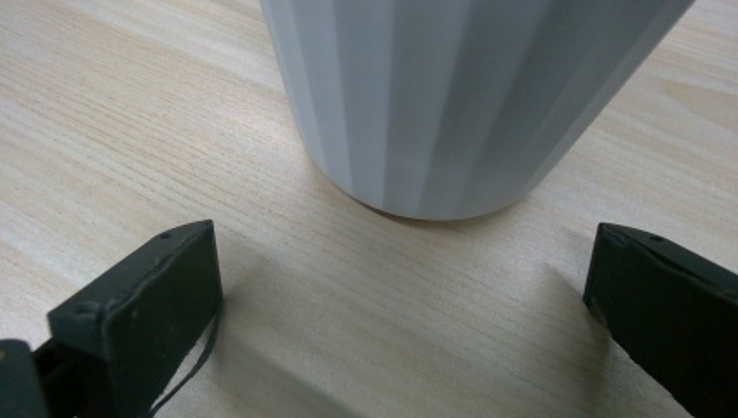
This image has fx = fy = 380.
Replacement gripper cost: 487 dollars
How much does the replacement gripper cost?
The replacement gripper costs 487 dollars.

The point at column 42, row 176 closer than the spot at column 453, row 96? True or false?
false

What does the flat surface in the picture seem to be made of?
Wood or wood-look laminate

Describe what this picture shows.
A grey ribbed container stands on a pale wood-grain surface, with the two dark fingers of a gripper reaching in from the lower left and right.

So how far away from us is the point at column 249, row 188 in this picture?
11.4 centimeters

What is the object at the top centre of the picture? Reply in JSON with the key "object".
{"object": "grey ribbed container"}

